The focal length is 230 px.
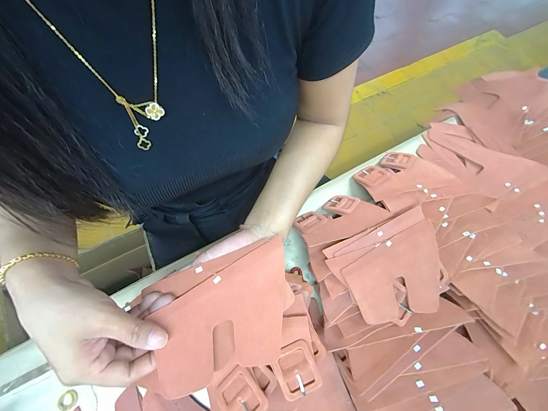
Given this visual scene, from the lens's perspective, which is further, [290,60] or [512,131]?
[512,131]

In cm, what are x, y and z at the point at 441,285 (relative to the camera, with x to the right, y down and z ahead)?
(23.1, 11.0, 32.0)

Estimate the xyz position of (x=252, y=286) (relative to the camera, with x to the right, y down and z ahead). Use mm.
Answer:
(-23, 86, 247)

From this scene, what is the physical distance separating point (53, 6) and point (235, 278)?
0.774ft

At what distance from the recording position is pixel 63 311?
18.5 cm

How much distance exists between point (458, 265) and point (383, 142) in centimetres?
125.7

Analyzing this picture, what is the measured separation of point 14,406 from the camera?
29.5cm

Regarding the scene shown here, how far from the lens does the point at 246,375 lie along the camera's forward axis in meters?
0.265

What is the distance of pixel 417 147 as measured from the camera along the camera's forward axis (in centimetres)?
48.0

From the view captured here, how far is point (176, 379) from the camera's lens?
206 mm

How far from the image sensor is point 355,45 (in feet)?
0.752

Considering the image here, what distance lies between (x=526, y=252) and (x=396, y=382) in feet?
0.898

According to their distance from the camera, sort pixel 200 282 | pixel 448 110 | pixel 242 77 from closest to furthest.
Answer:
pixel 242 77, pixel 200 282, pixel 448 110

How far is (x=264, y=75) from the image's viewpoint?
0.184m

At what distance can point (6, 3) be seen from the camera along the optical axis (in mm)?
115

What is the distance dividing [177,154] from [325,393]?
34.7 centimetres

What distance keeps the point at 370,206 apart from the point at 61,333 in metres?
0.399

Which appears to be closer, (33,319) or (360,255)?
(33,319)

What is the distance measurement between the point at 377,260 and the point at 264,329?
0.177m

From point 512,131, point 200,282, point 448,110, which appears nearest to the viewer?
point 200,282

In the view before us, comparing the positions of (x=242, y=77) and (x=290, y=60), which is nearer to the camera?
(x=242, y=77)

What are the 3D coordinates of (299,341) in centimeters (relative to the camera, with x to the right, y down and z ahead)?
(3.0, 16.0, 27.4)

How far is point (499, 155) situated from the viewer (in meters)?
0.448
